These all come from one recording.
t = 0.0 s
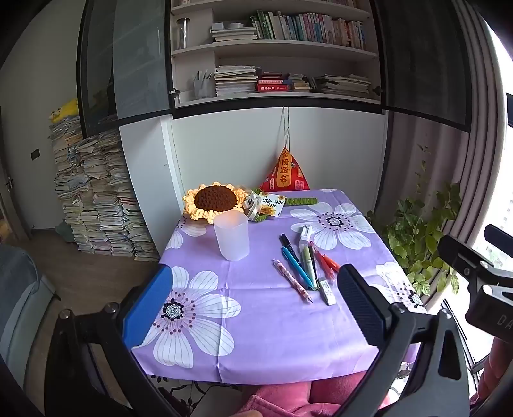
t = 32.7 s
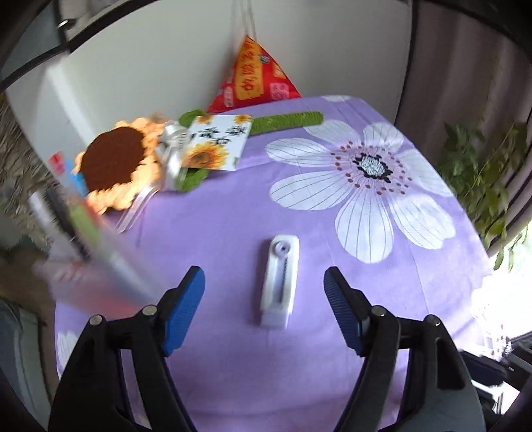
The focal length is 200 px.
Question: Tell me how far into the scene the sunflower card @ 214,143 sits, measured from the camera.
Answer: 237 millimeters

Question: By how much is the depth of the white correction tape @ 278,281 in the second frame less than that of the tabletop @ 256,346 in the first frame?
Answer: 113 millimeters

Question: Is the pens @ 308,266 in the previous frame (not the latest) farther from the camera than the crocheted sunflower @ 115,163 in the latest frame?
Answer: yes

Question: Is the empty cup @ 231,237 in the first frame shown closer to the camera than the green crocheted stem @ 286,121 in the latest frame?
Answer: no

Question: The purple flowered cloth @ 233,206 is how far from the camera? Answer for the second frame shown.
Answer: 212 millimeters

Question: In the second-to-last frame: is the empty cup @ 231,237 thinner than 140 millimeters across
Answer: yes

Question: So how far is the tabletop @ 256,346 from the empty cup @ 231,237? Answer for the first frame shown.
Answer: 224 millimeters

